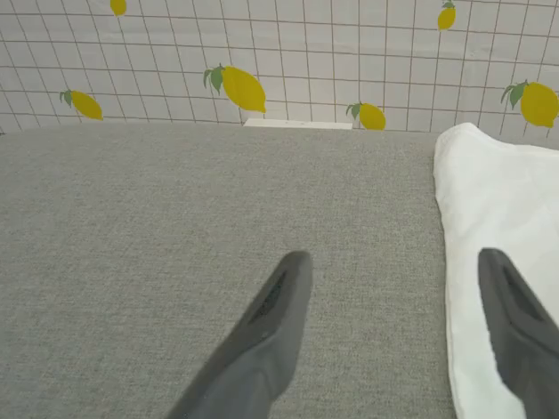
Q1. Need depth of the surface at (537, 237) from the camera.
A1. 23.2 cm

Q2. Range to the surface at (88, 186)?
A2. 35.1 cm

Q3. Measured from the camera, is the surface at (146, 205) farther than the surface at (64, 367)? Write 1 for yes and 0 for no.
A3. 1

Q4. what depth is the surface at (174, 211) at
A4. 30.4 cm

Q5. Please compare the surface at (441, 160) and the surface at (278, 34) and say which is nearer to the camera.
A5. The surface at (441, 160)

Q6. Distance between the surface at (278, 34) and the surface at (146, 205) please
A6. 64.0 cm

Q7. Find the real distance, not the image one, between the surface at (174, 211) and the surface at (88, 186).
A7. 8.5 cm

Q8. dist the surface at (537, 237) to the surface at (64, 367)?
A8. 24.9 cm

